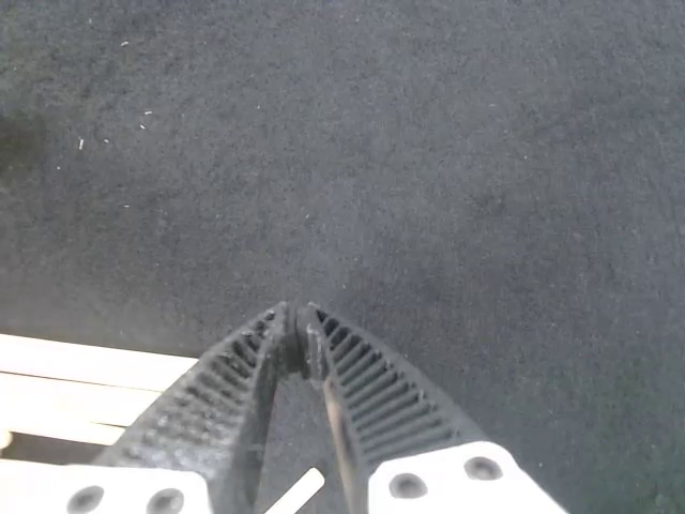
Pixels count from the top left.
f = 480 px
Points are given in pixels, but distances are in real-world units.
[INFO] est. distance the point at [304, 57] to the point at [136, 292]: 10.4cm
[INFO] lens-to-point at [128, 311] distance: 16.3cm
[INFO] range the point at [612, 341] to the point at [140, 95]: 18.5cm
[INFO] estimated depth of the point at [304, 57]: 18.1cm
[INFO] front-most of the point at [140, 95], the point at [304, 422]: the point at [304, 422]
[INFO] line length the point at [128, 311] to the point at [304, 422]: 6.9cm
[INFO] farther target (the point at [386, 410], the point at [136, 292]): the point at [136, 292]
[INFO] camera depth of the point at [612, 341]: 16.1cm
